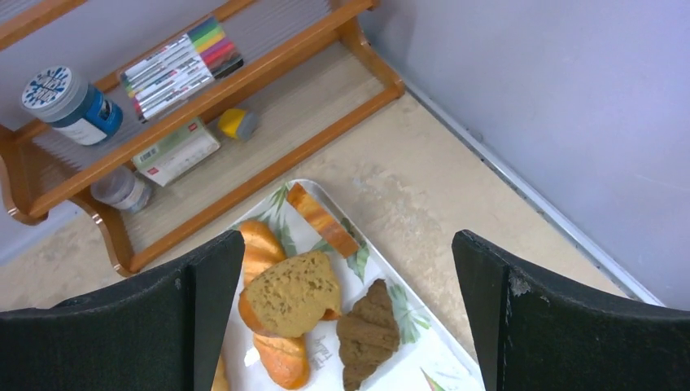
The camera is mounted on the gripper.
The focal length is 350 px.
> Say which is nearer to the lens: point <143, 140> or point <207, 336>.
point <207, 336>
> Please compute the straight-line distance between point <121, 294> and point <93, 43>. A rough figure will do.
about 49 cm
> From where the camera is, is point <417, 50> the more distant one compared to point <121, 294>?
yes
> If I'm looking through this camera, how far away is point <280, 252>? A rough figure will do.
about 46 cm
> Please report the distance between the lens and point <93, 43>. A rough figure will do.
about 43 cm
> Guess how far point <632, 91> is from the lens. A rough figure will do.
about 28 cm
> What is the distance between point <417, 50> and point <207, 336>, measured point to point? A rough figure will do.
about 50 cm
